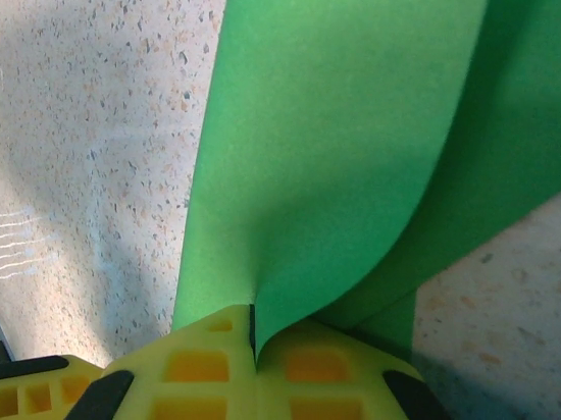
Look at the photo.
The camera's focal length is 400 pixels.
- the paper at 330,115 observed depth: 3in
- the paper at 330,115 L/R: Right
